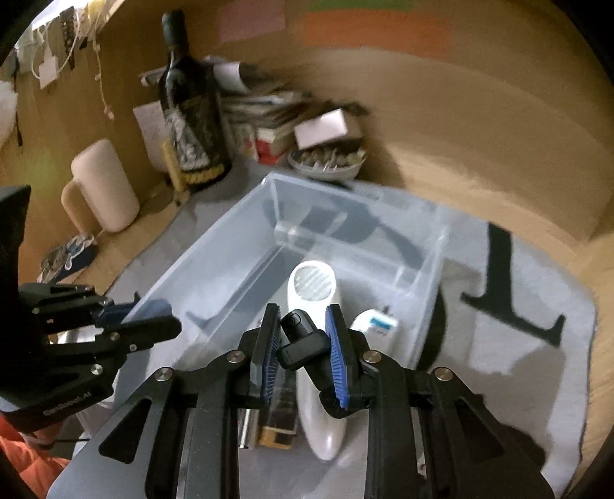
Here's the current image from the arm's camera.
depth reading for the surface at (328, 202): 19 cm.
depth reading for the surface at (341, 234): 21 cm.
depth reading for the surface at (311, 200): 20 cm.
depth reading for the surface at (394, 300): 20 cm.
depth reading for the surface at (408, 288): 20 cm.
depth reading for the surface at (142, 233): 30 cm.
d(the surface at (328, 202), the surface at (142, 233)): 29 cm.
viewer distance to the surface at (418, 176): 31 cm.
